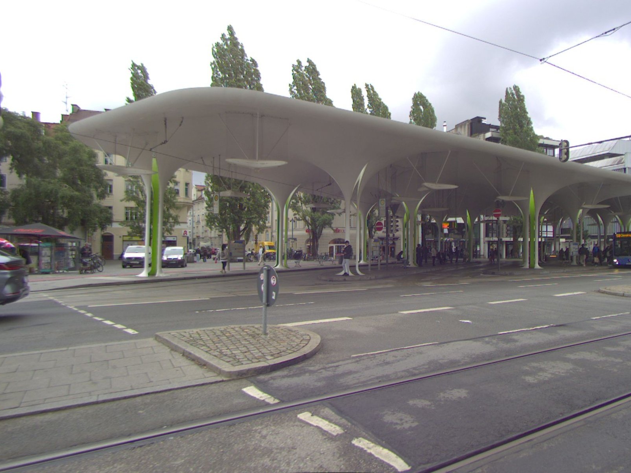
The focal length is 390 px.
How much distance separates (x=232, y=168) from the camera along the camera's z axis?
2679cm

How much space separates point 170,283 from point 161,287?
1992 mm

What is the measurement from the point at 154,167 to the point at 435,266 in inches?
790

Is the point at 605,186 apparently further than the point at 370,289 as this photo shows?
Yes

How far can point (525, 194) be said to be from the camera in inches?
1114

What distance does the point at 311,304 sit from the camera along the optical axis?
9.09 meters

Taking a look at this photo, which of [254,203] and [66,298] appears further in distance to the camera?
[254,203]

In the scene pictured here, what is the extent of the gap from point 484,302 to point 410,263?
800 inches

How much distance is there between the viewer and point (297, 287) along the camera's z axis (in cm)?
1369

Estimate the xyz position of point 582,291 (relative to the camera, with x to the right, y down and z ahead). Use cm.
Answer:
(814, 160, 1140)

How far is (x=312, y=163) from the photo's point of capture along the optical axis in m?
25.8

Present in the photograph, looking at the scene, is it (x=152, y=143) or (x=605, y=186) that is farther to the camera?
(x=605, y=186)

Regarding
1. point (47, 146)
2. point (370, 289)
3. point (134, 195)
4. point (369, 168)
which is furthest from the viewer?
point (134, 195)

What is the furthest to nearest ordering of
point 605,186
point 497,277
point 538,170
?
point 605,186 > point 538,170 > point 497,277

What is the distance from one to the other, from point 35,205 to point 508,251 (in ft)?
243

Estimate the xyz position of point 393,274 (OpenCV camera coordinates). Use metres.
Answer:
(4.30, 1.99, 21.11)

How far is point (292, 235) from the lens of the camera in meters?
57.9

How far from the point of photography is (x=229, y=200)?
4818cm

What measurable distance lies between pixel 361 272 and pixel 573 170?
16.1 m

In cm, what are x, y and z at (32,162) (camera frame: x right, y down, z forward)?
(-2930, -731, 4202)

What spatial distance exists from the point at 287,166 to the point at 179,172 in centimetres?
3528

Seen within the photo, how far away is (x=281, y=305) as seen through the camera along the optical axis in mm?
8990

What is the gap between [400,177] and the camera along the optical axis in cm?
2901
